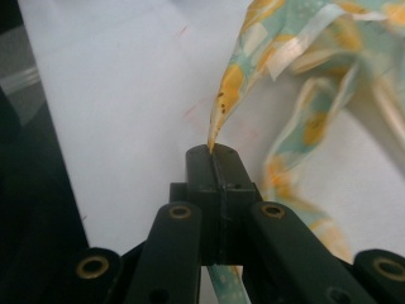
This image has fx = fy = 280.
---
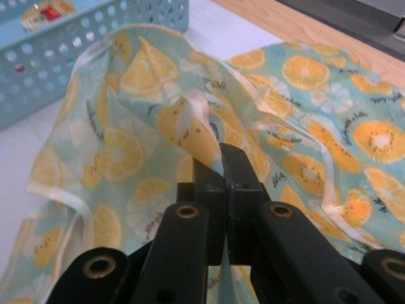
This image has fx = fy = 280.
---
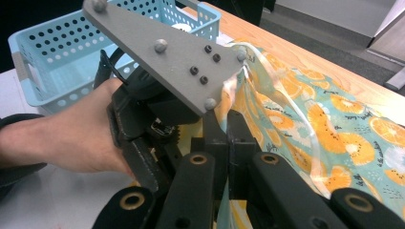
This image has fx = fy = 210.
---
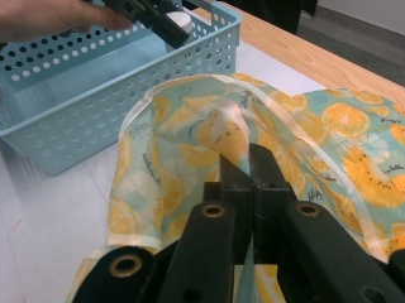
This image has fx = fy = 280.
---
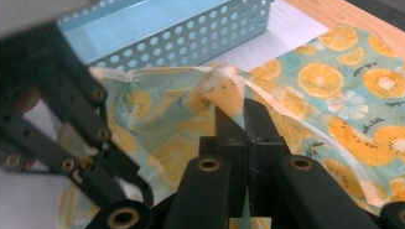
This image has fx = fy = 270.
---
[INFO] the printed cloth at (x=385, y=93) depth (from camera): 11 inches
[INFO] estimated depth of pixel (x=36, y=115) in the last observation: 13 inches
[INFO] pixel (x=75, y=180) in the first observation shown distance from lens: 6 inches
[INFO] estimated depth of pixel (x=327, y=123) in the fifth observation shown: 11 inches
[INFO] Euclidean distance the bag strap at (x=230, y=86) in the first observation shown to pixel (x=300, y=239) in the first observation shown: 3 inches
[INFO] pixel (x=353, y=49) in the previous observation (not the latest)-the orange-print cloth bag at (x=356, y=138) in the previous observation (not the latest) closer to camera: the orange-print cloth bag at (x=356, y=138) in the previous observation (not the latest)
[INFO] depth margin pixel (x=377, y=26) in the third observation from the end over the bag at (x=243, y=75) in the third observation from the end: 45 inches
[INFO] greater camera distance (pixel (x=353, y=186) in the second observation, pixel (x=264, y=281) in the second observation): pixel (x=353, y=186) in the second observation
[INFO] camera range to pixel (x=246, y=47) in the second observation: 14 inches
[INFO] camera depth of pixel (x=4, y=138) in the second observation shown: 11 inches
